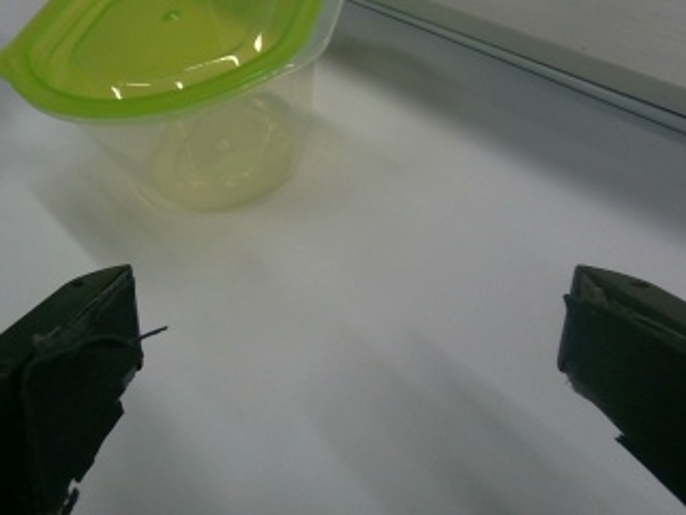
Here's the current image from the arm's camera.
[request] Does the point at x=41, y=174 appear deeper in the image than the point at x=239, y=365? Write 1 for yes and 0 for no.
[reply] 1
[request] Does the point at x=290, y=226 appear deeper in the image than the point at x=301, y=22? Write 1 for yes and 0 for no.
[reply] 1
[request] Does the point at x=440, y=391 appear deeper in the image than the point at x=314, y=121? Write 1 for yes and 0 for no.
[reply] 0
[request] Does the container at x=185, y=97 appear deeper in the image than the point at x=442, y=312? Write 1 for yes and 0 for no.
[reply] 0
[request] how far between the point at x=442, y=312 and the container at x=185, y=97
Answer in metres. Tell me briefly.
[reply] Straight line: 0.100m.
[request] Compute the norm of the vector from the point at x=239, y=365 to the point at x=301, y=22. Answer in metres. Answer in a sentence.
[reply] That's roughly 0.105m.
